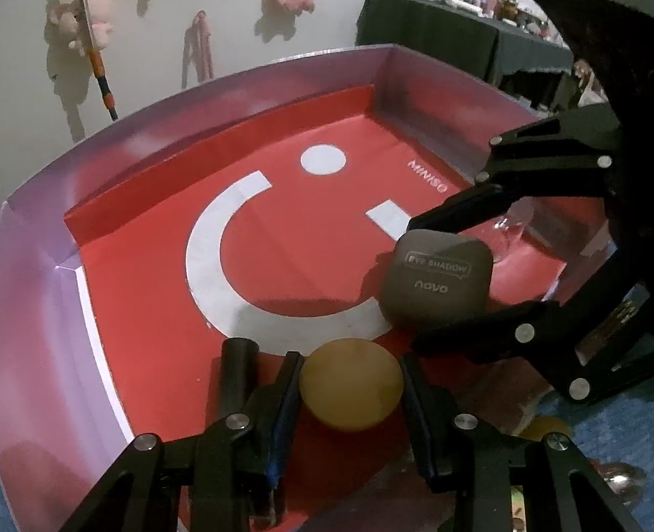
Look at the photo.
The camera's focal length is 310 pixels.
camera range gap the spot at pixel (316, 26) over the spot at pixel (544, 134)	95 centimetres
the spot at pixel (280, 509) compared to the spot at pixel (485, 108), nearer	the spot at pixel (280, 509)
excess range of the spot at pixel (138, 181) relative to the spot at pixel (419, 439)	9 centimetres
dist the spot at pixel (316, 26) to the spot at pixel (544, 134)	136 centimetres
